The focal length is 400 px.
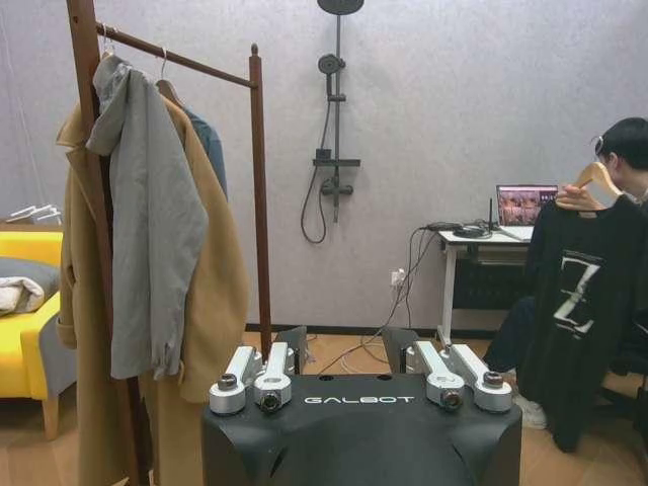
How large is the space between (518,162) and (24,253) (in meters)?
2.77

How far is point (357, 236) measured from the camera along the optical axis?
246.9cm

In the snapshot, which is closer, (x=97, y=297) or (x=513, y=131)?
(x=97, y=297)

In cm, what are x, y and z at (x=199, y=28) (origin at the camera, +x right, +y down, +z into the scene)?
(-73.5, -127.7, 229.2)

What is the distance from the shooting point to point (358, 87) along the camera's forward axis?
2.29m

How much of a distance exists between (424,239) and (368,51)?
114.2 cm

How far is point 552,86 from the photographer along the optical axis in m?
2.21

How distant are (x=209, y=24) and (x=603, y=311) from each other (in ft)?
7.90

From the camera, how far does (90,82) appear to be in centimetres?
86.3

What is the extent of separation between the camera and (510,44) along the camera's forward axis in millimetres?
2186

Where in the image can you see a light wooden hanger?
[592,179]

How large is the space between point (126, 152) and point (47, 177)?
7.377 ft

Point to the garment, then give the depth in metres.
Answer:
(579, 303), 1.404 metres

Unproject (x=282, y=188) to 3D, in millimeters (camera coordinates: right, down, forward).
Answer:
(-266, -366, 2442)

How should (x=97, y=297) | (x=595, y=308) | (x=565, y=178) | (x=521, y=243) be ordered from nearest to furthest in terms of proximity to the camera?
(x=97, y=297)
(x=595, y=308)
(x=521, y=243)
(x=565, y=178)

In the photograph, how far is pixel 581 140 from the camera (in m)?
2.26

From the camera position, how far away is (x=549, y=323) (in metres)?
1.51

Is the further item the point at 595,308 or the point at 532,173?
the point at 532,173

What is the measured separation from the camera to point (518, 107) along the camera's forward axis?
2249 millimetres
